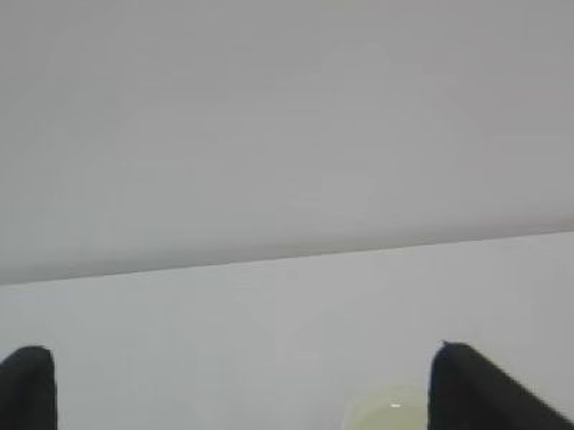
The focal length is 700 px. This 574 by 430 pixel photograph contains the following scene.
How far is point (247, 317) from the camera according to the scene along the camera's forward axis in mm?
585

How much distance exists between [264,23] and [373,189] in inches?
7.15

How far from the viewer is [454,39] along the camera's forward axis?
56.0 centimetres

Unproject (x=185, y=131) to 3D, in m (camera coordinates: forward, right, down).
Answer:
(0.579, -0.084, -0.070)

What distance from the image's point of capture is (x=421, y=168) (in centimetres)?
62.4

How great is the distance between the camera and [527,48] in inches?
22.46

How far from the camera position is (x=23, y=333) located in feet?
1.888

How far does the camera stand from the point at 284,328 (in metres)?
0.573

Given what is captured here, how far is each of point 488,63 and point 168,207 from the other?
0.952 ft

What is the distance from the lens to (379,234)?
0.659 m

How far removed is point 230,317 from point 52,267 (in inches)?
7.39

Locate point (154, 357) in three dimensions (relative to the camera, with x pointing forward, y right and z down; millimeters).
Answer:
(549, -104, 112)

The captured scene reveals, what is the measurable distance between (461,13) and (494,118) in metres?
0.099

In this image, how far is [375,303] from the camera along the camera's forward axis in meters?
0.596

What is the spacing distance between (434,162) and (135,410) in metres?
0.322

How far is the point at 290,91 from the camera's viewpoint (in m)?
0.568

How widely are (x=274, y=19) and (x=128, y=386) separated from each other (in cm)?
29.8

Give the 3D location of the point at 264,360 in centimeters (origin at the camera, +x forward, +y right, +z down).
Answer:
(54.6, -1.7, 11.3)
